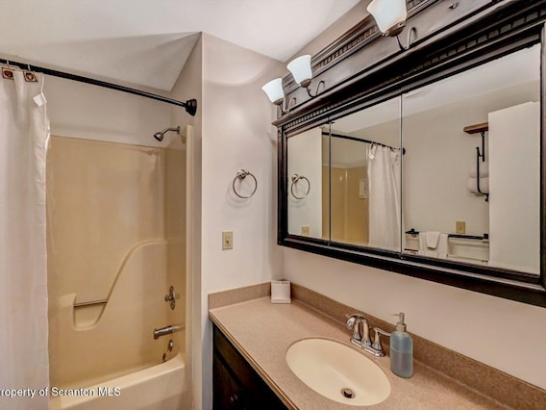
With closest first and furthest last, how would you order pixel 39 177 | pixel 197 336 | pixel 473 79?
pixel 473 79 < pixel 39 177 < pixel 197 336

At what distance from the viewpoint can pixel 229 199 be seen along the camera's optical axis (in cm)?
142

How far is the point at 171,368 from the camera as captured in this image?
1387 mm

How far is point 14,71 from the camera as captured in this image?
1042mm

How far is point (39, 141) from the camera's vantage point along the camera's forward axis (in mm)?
1104

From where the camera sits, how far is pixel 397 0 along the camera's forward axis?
2.59ft

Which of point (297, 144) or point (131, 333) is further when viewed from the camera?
point (131, 333)

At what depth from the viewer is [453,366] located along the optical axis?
0.86 metres

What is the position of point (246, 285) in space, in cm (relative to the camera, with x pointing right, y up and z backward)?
(-17, -50, -148)

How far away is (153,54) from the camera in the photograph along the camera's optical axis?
1529mm

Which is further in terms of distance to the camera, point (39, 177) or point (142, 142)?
point (142, 142)

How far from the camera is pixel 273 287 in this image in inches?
58.9

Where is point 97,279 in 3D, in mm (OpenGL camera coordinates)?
(-1332, -564, -1755)

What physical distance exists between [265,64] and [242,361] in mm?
1690

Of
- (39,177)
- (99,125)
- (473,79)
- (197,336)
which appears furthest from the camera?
(99,125)

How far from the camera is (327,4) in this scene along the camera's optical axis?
3.84 ft

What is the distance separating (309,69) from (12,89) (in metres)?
1.39

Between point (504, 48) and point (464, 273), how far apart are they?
0.62 metres

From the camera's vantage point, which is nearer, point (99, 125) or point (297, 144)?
point (297, 144)

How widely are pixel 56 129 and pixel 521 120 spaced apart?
2418 millimetres

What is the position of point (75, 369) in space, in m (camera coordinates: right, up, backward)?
(-1.34, -1.11, -1.56)

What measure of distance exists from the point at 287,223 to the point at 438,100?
0.90 metres

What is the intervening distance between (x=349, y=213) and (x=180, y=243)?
111 centimetres
